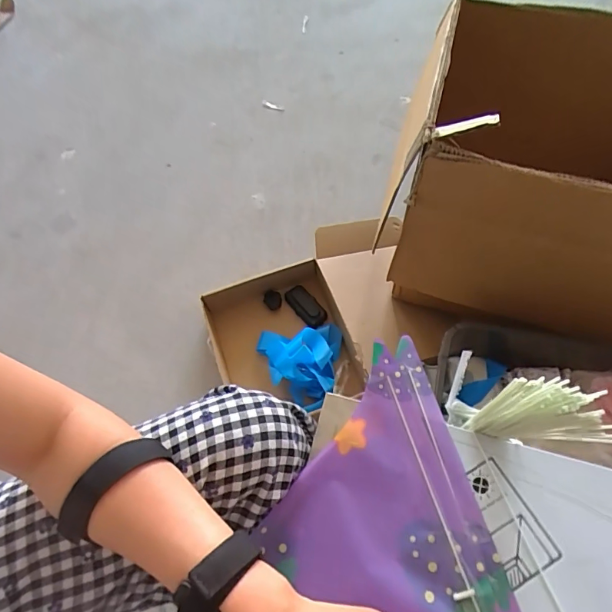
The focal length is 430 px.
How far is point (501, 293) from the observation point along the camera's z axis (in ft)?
2.450

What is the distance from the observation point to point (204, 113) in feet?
4.531

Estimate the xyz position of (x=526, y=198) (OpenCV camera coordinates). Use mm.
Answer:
(302, -147, 593)

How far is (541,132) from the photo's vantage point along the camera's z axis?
920mm

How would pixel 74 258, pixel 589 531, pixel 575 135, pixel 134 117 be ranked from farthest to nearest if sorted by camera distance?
pixel 134 117 > pixel 74 258 > pixel 575 135 > pixel 589 531

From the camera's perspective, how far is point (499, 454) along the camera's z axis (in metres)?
0.395

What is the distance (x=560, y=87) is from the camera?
0.848 metres

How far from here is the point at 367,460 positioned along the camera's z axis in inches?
15.76

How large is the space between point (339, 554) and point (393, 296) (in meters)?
0.616

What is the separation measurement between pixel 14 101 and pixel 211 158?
2.410 feet

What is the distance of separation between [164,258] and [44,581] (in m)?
0.826

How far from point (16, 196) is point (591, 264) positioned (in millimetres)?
1455

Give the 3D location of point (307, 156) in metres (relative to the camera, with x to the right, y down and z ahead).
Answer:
(0.003, -0.413, 1.195)

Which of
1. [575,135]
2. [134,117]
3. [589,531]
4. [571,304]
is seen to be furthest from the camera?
[134,117]

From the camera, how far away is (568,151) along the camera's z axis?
3.106 feet

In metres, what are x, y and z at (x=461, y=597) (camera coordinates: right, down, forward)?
(0.126, 0.235, 0.349)

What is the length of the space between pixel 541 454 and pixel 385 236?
26.88 inches

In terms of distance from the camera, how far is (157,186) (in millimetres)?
1223

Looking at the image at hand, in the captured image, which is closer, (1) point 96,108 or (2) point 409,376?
(2) point 409,376

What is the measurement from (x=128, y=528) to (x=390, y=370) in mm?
257

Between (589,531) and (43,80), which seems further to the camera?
(43,80)

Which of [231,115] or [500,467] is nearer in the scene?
[500,467]

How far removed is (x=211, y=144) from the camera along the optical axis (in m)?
1.290
